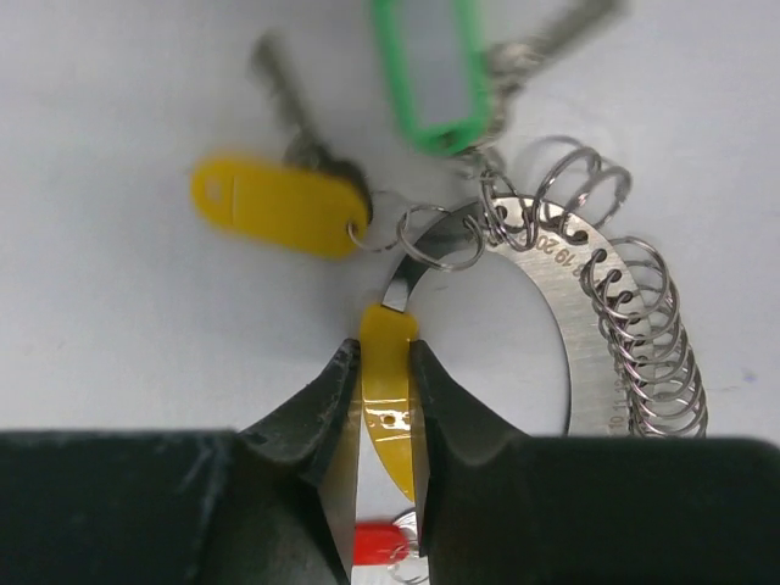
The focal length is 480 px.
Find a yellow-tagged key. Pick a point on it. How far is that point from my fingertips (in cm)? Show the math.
Where the fingertips would meet: at (387, 352), depth ≈ 14.9 cm
Yellow-tagged key: at (301, 210), depth ≈ 13.0 cm
Forward = object depth - fingertip depth = 13.0 - 14.9 = -1.9 cm
Right of the fingertips ≈ -2.3 cm
Down from the fingertips ≈ -4.1 cm
Straight-line distance = sqrt(forward^2 + right^2 + down^2) = sqrt((-1.9)^2 + (-2.3)^2 + (-4.1)^2) = 5.1 cm
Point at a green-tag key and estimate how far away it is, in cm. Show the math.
Location: (432, 48)
Edges: (388, 82), (484, 64)
Apparent span = sqrt((484 - 388)^2 + (82 - 64)^2) = 98 px
Physical span ≈ 2.4 cm
Distance from the camera = focal length * physical span / apparent span = 480 * 2.4 / 98 = 11.8 cm
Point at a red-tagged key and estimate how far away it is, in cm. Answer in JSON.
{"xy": [380, 542], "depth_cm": 18.5}
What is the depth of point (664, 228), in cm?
13.1
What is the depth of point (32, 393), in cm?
16.1
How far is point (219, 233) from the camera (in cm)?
13.4
